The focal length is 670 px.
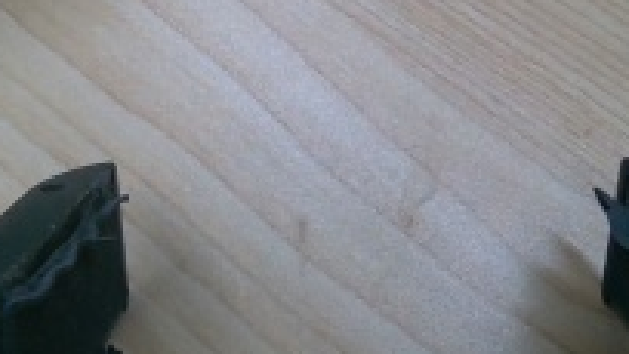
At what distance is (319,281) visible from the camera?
10.5 centimetres

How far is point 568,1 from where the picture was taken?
132mm

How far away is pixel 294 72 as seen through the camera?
12.4cm

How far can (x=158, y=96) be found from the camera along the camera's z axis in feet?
0.396

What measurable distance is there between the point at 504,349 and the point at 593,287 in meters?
0.018

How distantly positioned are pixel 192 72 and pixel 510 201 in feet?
0.200

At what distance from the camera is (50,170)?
114 mm

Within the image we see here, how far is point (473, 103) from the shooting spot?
0.121 metres

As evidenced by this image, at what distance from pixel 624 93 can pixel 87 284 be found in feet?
0.322

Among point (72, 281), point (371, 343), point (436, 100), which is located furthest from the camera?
point (436, 100)

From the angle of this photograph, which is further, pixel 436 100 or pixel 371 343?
pixel 436 100

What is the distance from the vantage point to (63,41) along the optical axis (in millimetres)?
126

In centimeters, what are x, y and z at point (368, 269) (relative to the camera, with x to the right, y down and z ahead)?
(0.8, 1.4, 10.6)

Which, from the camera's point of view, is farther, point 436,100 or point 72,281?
point 436,100

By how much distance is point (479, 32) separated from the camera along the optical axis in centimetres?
12.8

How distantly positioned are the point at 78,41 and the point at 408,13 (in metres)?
0.064

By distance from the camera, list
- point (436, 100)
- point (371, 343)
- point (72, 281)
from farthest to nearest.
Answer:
point (436, 100)
point (371, 343)
point (72, 281)

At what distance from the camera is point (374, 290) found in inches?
4.12

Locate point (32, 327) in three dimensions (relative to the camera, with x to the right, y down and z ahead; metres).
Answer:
(-0.026, 0.014, 0.063)

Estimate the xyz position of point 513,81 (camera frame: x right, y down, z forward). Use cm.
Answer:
(3.7, -1.8, 12.3)

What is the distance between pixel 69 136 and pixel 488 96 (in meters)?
0.075

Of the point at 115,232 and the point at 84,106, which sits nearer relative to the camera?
the point at 115,232

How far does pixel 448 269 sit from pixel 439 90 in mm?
34
